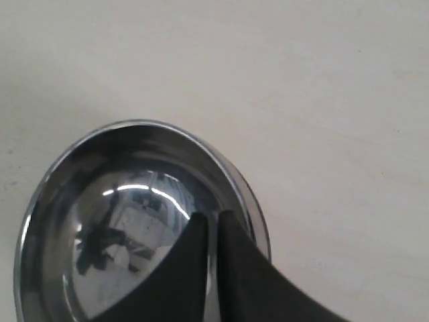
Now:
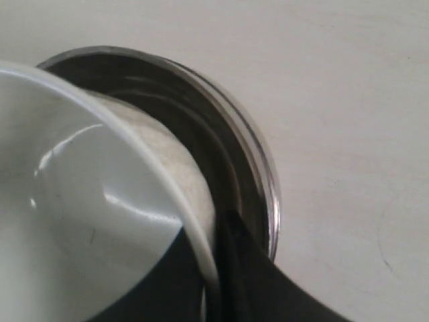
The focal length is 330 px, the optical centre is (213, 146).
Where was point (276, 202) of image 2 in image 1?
hidden
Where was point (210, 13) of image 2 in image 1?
[237, 105]
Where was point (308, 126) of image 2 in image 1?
[305, 208]
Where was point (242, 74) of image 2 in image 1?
[256, 156]
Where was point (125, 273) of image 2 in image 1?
hidden
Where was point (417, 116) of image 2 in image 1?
[390, 215]
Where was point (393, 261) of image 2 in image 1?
out of view
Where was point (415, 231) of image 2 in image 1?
[385, 312]
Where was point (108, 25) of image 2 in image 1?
[150, 96]
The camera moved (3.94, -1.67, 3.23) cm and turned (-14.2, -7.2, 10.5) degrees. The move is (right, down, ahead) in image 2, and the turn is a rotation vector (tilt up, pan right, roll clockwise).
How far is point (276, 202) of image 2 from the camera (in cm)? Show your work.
In image 1: hidden, so can't triangulate
Estimated depth ≈ 19.8 cm
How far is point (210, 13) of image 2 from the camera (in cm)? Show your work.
In image 1: (237, 105)
Lens distortion: small
With the camera's turn undone = (237, 105) rotated by (14.2, 7.2, -10.5) degrees = (266, 8)
Parallax in x = 266 − 210 = 56 px
Pixels from centre = 266 − 213 = 53 px
Depth = (focal length × move right − pixels from centre × move ahead) ÷ parallax = (330 × 3.94 − 53 × 3.23) ÷ 56 = (1300.2 − 171.19) ÷ 56 = 1129.01 ÷ 56 = 20.2 cm
